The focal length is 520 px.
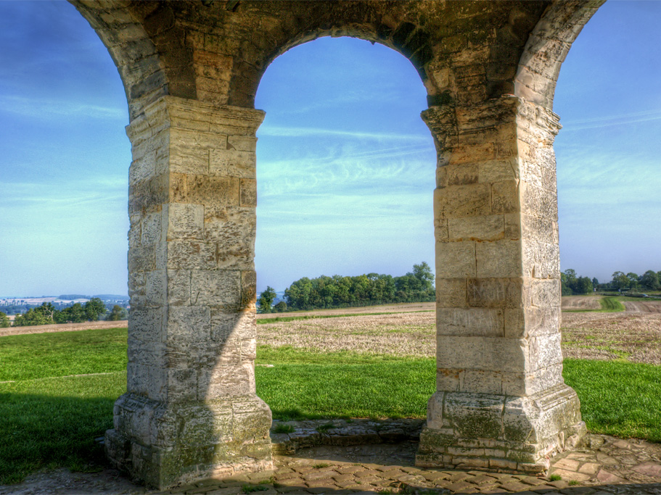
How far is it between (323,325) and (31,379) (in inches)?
580

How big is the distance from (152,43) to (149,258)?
80.5 inches

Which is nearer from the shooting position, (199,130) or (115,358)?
(199,130)

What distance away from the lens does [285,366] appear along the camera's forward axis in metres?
11.5

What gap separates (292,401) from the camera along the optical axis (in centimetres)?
767

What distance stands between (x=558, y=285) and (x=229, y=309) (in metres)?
3.52

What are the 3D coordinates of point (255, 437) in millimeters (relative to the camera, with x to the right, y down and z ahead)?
(-709, 1790, 4951)

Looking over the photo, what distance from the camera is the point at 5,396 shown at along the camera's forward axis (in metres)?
8.40

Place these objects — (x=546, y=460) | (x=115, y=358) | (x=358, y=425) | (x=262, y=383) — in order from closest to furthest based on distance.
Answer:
(x=546, y=460), (x=358, y=425), (x=262, y=383), (x=115, y=358)

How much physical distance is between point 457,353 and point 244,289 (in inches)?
87.1

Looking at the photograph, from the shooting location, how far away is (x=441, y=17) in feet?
18.2

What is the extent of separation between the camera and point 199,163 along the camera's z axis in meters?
5.02

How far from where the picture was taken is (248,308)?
512cm

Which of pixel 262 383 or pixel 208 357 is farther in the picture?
pixel 262 383

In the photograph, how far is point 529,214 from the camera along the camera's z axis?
17.0 ft

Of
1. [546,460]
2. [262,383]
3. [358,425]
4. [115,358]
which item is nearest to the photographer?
[546,460]

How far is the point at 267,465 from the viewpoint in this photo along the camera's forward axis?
4.94 metres

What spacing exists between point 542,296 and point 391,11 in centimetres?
347

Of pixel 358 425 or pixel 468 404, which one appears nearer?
pixel 468 404

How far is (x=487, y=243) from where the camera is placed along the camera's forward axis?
17.0 ft

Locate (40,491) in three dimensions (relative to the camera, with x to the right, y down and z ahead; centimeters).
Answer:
(-248, 209, 454)

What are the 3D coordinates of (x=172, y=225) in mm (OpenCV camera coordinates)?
(-1451, -199, 4847)

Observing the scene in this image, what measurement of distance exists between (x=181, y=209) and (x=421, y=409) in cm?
426
